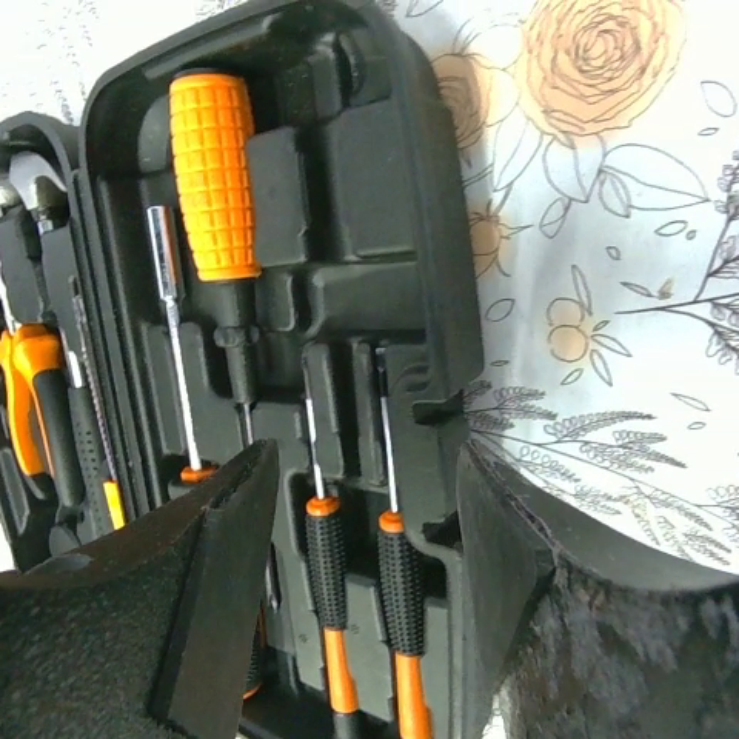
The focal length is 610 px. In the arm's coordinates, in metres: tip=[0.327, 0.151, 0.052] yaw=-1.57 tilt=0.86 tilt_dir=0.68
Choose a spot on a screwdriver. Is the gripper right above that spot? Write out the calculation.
Screwdriver: at (402, 596)
Where the gripper would land: (402, 433)
Offset right in the picture ~ -0.002 m
Offset up in the picture ~ -0.053 m
Picture right, in the arm's axes = (cos(yaw), sin(yaw)) = (cos(-1.57), sin(-1.57)) = (0.001, -1.000)
Picture up, in the arm's axes = (-sin(yaw), cos(yaw)) = (1.000, 0.001)
Move = offset right * picture right + offset up * picture up = -0.002 * (0.001, -1.000) + (-0.053) * (1.000, 0.001) = (-0.053, 0.002) m
Target = tip + move = (0.327, 0.151) + (-0.053, 0.002) = (0.274, 0.153) m
Length of the move = sqrt((-0.053)**2 + 0.002**2) = 0.053 m
Lined up (within 0.02 m)? 0.053 >= 0.02, so no
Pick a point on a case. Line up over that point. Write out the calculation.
Case: at (361, 242)
Where the gripper would land: (402, 433)
Offset right in the picture ~ -0.018 m
Offset up in the picture ~ 0.050 m
Picture right, in the arm's axes = (cos(yaw), sin(yaw)) = (cos(-1.57), sin(-1.57)) = (0.001, -1.000)
Picture up, in the arm's axes = (-sin(yaw), cos(yaw)) = (1.000, 0.001)
Move = offset right * picture right + offset up * picture up = -0.018 * (0.001, -1.000) + 0.050 * (1.000, 0.001) = (0.050, 0.018) m
Target = tip + move = (0.327, 0.151) + (0.050, 0.018) = (0.377, 0.169) m
Length of the move = sqrt(0.050**2 + 0.018**2) = 0.053 m
Already lined up (within 0.02 m)? 0.053 >= 0.02, so no
